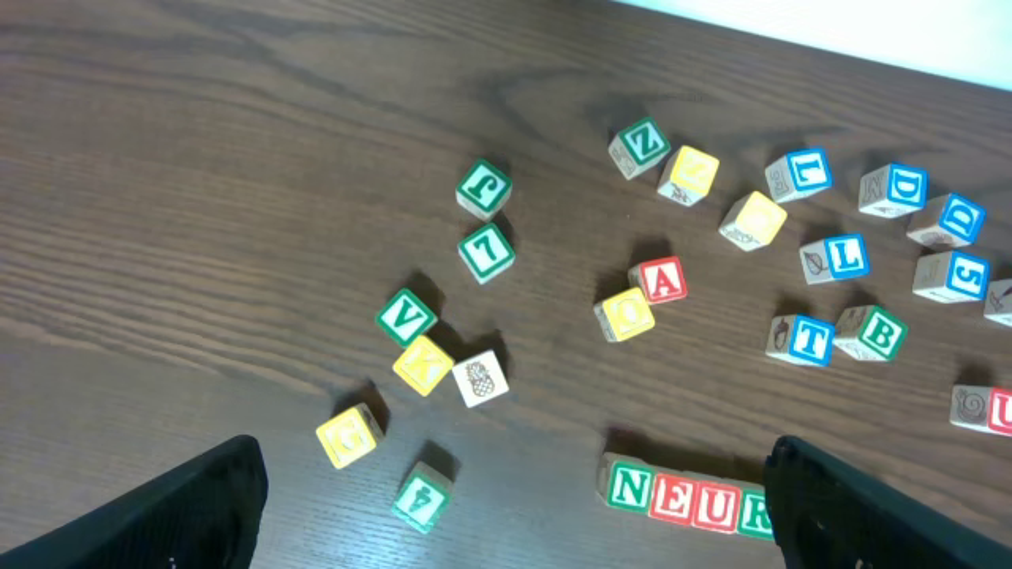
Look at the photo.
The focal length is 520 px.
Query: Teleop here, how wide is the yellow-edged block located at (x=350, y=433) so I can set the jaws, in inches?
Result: Around 1.4 in, I'd say.
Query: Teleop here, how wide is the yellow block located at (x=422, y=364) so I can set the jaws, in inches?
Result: Around 1.2 in, I'd say.
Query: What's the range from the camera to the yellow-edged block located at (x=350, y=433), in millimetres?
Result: The depth is 336 mm.
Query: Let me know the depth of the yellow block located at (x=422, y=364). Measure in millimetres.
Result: 343 mm from the camera.
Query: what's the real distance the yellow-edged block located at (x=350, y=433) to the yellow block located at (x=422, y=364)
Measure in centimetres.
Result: roughly 6.5 cm
